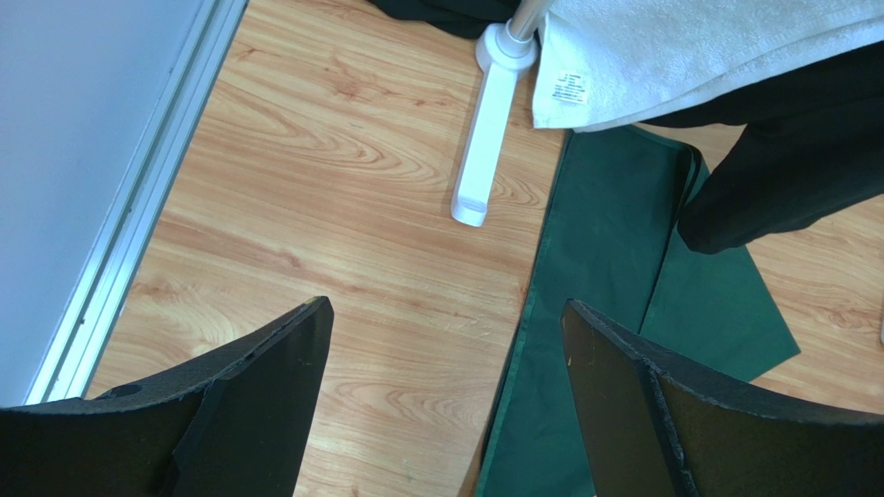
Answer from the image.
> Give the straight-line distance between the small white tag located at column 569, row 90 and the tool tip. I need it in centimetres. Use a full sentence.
Right now, the small white tag located at column 569, row 90 is 32.7 centimetres from the gripper tips.
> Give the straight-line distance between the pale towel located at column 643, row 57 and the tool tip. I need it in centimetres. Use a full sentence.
Right now, the pale towel located at column 643, row 57 is 31.4 centimetres from the gripper tips.
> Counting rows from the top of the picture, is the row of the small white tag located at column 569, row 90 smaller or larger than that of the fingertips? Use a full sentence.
The row number is smaller for the small white tag located at column 569, row 90.
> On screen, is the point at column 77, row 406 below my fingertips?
Yes.
